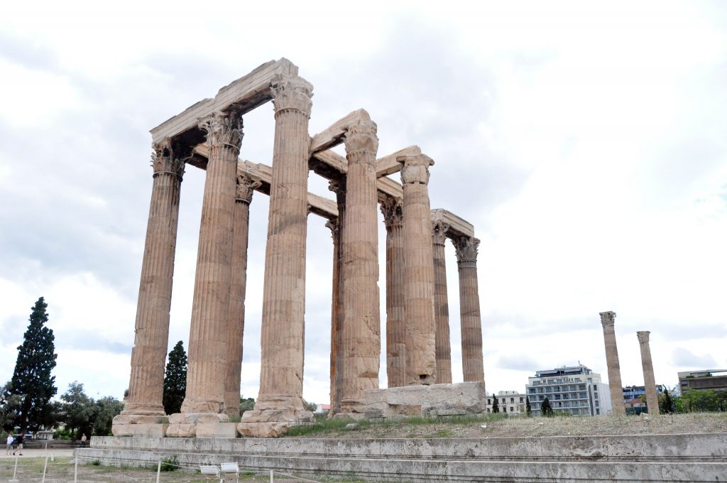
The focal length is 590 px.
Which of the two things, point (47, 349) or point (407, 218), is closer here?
point (407, 218)

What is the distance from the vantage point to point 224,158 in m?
26.8

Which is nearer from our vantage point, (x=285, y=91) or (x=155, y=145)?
(x=285, y=91)

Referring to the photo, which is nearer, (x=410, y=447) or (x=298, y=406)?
(x=410, y=447)

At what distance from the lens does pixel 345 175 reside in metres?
33.6

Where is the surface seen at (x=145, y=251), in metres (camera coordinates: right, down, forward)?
(-10.95, 0.48, 29.42)

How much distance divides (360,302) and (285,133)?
7.74 meters

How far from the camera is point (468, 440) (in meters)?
13.4

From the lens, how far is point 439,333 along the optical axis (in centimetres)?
3669

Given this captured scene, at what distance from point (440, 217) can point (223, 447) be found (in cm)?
2379

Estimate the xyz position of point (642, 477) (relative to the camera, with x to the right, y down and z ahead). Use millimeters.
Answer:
(4565, 3867, 9609)

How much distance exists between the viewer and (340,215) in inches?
1332

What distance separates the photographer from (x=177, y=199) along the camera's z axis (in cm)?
3075

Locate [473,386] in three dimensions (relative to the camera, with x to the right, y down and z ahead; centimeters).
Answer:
(369, 483, 1962)

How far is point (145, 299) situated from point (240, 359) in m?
5.74

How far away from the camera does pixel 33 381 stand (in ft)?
174

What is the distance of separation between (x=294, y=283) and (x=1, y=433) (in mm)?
43646

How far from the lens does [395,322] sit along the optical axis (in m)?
32.2

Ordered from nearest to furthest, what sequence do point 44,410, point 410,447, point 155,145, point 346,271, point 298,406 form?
point 410,447, point 298,406, point 346,271, point 155,145, point 44,410

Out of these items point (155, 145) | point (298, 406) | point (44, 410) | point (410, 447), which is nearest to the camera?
point (410, 447)

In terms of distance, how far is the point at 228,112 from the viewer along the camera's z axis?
27.4 m

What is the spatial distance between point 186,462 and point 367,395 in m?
6.88

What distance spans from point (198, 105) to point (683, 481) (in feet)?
85.4
